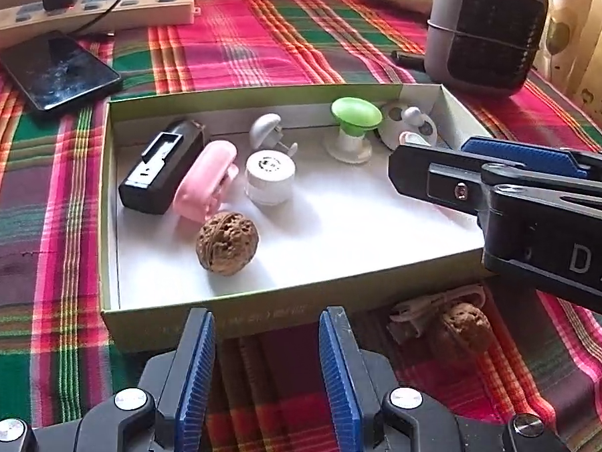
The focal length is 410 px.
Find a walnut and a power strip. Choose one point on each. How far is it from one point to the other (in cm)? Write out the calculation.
Walnut: at (228, 242), depth ≈ 18.2 cm
Power strip: at (149, 14), depth ≈ 38.7 cm
Offset across the image ≈ 24.8 cm
Depth offset = 38.7 - 18.2 = 20.5 cm
Total distance = √(offset across the image² + depth offset²) = √(24.8² + 20.5²) = 32.2 cm
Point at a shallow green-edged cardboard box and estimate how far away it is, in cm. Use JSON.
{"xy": [166, 326], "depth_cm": 15.3}
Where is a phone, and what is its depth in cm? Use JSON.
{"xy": [59, 71], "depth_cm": 30.5}
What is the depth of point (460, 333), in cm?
15.9
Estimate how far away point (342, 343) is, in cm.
9.8
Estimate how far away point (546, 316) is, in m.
0.194
